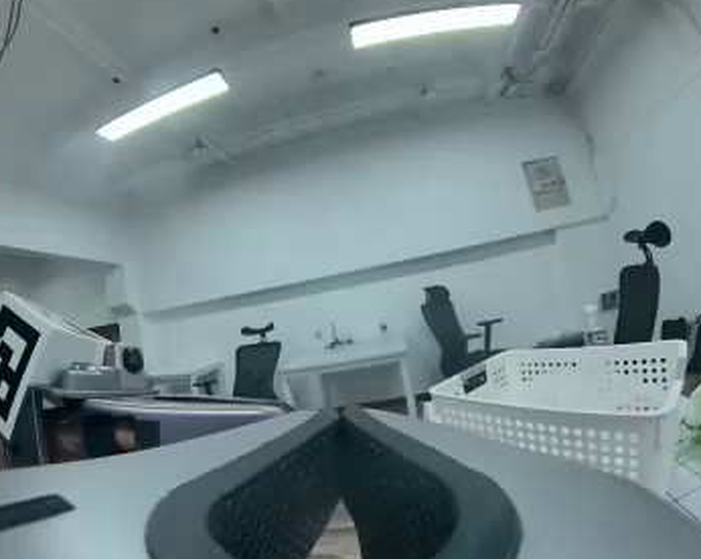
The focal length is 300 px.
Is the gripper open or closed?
The gripper looks closed, with the tips of its two fingers meeting.
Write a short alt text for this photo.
A wide-angle view past a gripper's dark fingers into a white-walled office with black chairs, a white table and a white plastic basket.
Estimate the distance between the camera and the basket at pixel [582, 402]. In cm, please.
48
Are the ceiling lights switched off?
No, both of the ceiling lights in view are on.
